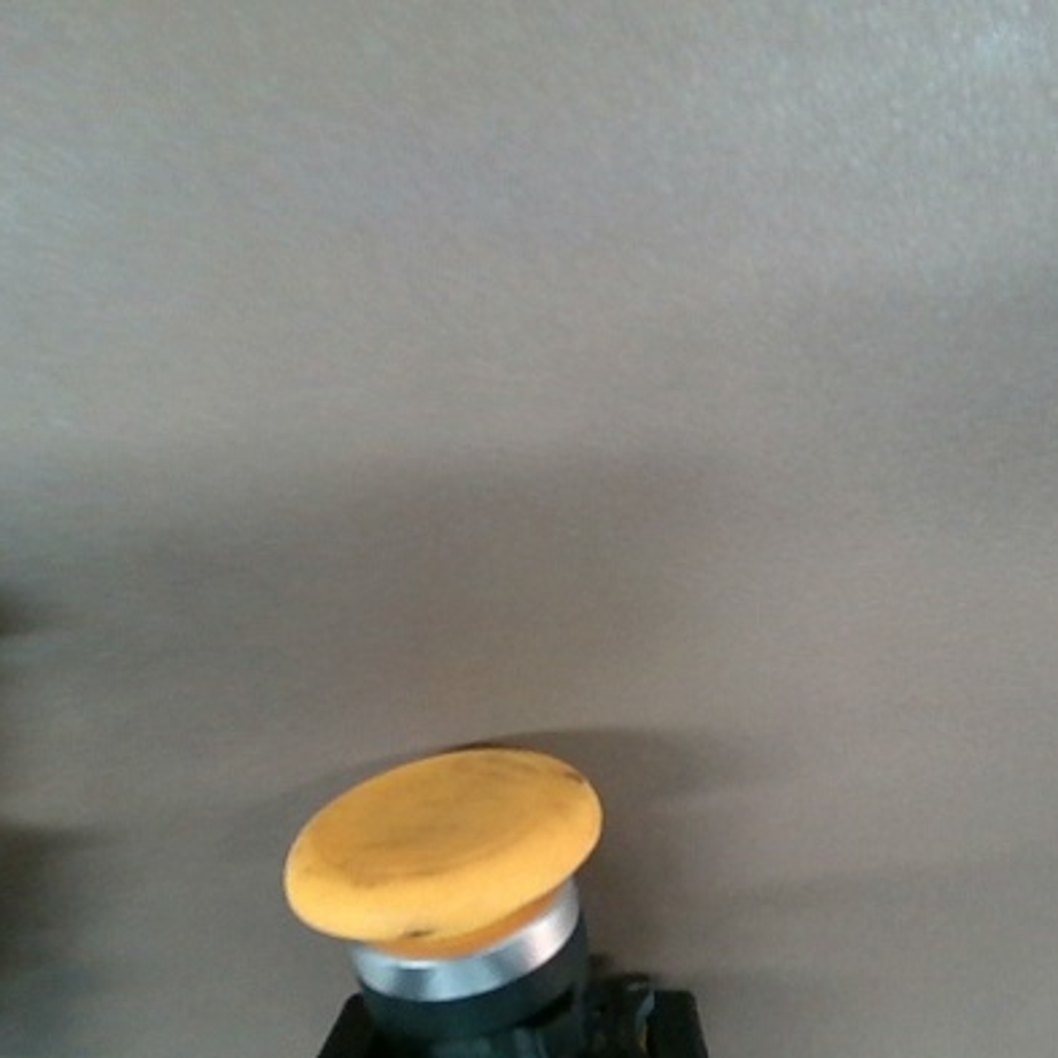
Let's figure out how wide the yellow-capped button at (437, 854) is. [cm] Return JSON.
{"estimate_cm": 3.8}
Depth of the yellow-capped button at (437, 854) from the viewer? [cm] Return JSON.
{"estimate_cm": 12.2}
